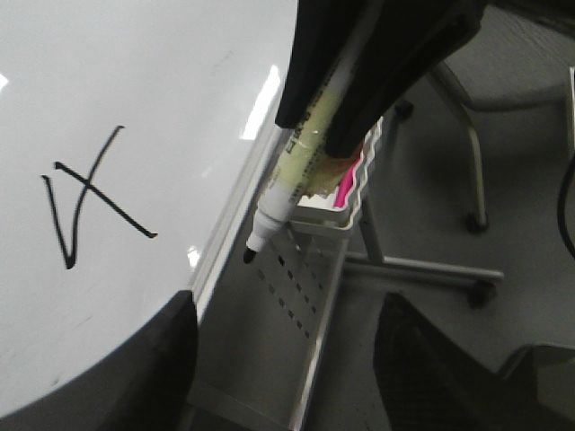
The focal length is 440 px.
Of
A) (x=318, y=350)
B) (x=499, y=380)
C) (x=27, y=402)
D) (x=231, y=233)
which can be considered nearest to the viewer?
(x=499, y=380)

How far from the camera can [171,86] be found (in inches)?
14.33

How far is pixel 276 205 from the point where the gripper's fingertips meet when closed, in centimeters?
7.1

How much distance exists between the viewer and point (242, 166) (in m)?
0.367

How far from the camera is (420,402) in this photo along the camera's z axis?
8.4cm

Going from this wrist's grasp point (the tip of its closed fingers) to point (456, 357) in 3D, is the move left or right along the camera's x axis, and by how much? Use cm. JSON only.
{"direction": "right", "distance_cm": 3.2}

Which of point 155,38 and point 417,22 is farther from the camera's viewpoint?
point 155,38

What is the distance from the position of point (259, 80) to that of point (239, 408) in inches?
13.34

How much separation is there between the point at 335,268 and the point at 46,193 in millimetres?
542

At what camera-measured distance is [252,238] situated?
0.631 ft

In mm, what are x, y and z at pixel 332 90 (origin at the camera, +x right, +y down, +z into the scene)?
(17, -40, 165)

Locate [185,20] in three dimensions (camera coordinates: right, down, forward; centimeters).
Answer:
(-9.1, -15.7, 39.5)

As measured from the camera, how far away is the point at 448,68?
3.188 feet

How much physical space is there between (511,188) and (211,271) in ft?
3.882

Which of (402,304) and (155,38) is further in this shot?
(155,38)

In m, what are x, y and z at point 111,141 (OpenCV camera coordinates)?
(-0.129, -0.041, 0.325)

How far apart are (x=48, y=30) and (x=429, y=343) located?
0.356 meters

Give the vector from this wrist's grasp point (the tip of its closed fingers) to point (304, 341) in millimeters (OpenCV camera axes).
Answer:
(25, 185, 556)

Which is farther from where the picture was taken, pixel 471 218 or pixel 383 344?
pixel 471 218

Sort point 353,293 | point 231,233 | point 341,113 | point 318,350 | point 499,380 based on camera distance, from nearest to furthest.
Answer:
point 499,380, point 341,113, point 231,233, point 318,350, point 353,293

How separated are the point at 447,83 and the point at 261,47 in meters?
0.672

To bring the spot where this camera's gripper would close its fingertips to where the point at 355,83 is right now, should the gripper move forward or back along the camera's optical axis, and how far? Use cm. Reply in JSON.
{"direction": "forward", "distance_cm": 4.3}

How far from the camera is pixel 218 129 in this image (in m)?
0.370

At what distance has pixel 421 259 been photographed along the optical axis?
4.004ft

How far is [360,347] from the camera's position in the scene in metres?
1.128

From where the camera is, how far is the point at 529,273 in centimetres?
111.8

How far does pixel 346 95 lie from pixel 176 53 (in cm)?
25.9
